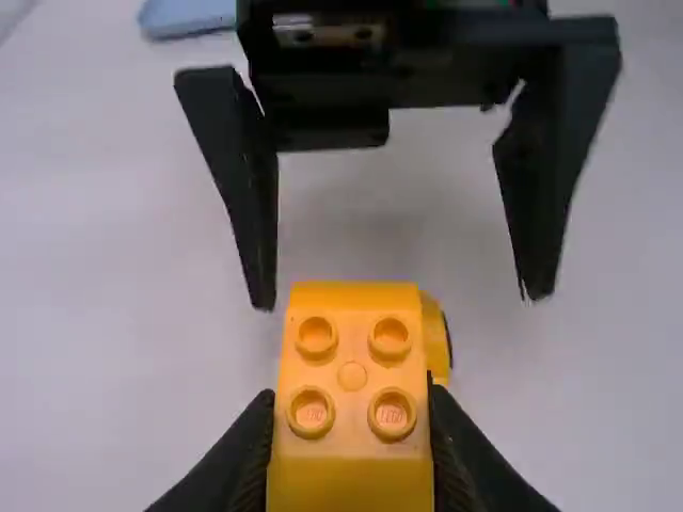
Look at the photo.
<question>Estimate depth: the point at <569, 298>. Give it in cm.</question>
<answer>Approx. 20 centimeters.</answer>
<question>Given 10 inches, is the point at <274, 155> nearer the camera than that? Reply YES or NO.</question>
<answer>YES.</answer>
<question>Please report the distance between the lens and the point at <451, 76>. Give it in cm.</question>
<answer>Approx. 14 centimeters.</answer>
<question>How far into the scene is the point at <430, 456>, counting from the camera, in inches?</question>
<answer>Approx. 3 inches.</answer>
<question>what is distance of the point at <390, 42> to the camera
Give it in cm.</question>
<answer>Approx. 13 centimeters.</answer>
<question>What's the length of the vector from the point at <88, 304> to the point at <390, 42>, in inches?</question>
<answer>Approx. 8 inches.</answer>
